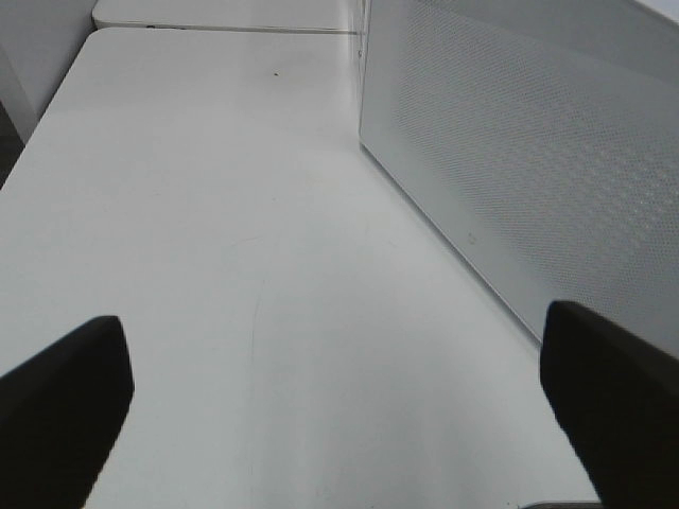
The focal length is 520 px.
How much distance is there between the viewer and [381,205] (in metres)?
0.494

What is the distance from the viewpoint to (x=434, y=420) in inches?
14.11

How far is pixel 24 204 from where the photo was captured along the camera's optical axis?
482mm

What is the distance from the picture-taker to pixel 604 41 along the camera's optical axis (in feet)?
0.877

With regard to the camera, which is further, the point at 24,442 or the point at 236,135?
the point at 236,135

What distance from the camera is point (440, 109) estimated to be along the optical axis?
0.408 m

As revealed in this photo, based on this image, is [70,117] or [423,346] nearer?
[423,346]

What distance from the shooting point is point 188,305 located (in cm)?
41.4

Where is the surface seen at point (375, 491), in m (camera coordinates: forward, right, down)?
(0.327, 0.023, 0.162)

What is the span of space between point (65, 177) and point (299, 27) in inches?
14.49

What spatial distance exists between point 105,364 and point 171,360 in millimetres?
290

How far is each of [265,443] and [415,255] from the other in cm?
19.8

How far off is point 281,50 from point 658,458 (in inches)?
25.88

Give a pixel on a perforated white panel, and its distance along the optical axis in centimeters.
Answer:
(529, 171), 34.7 centimeters

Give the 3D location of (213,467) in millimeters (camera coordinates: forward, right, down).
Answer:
(334, -78, 149)

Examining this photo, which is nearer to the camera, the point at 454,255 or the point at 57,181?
the point at 454,255

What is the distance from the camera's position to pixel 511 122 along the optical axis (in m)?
0.347

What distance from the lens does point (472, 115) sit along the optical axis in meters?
0.378
